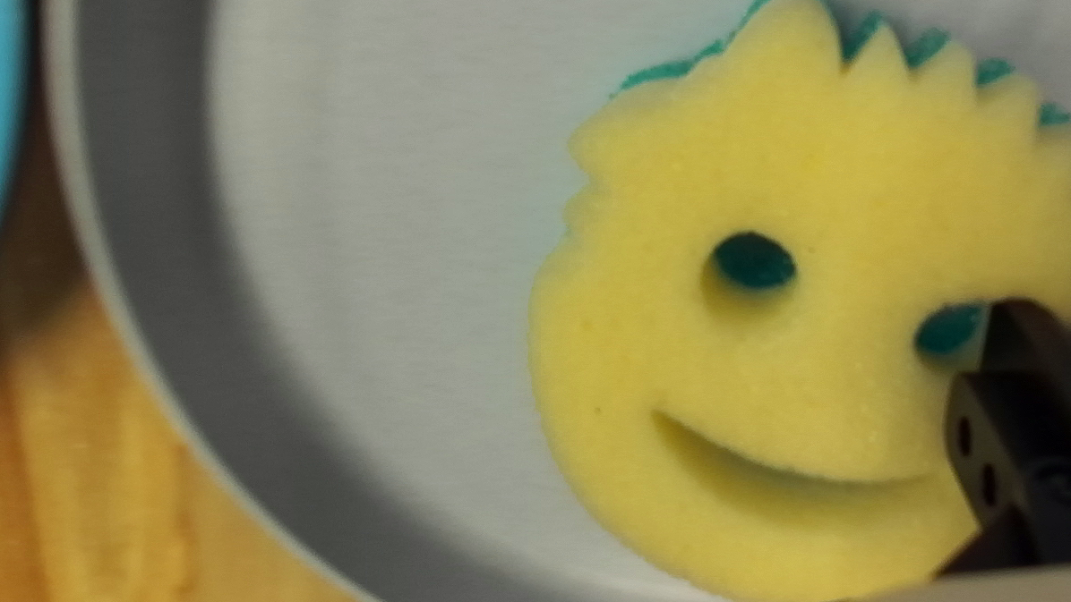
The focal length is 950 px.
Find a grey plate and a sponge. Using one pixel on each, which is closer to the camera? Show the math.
Grey plate: pixel (336, 66), depth ≈ 16.6 cm
Sponge: pixel (843, 187), depth ≈ 14.5 cm
Depths: 14.5 < 16.6
Closer: sponge
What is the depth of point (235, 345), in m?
0.184
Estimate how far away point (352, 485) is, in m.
0.205
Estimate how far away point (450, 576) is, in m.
0.215
